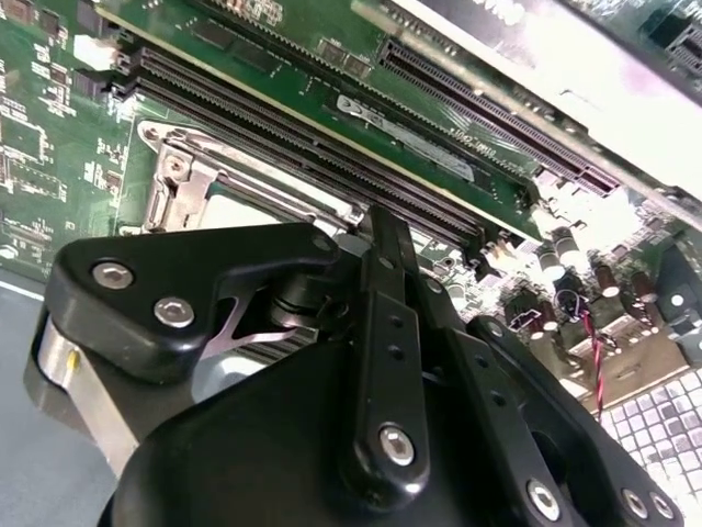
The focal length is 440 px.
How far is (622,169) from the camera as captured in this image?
0.071m

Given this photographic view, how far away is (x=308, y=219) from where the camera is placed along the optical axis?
0.559ft

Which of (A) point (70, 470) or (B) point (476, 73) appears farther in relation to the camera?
(A) point (70, 470)

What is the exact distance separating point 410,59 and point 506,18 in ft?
0.218

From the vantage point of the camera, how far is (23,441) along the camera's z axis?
182mm

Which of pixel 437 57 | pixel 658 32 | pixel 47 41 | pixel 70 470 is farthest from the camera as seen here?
pixel 70 470

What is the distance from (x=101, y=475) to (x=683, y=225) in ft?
0.840

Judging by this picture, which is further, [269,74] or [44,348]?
[269,74]

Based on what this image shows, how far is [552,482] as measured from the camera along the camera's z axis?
2.67 inches

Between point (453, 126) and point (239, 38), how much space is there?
7.1 cm

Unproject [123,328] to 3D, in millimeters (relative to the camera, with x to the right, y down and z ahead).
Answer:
(-35, 10, 67)

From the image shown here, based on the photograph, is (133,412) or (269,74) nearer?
(133,412)

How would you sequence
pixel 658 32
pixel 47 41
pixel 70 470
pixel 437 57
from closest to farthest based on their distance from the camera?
pixel 437 57 → pixel 658 32 → pixel 47 41 → pixel 70 470

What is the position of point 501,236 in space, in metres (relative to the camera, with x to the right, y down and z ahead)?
(0.056, -0.009, 0.159)

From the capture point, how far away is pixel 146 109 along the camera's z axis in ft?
0.493

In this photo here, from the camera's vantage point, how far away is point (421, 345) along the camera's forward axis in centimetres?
10.5

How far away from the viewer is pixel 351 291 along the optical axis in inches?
4.34

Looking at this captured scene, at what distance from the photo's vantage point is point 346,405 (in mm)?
71

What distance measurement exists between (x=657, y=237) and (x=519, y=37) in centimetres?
14.2

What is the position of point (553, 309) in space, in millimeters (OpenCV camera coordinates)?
(91, 21, 192)

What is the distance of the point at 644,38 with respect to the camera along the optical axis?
117mm

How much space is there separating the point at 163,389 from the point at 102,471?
0.156m

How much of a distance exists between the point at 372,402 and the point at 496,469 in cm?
2.2
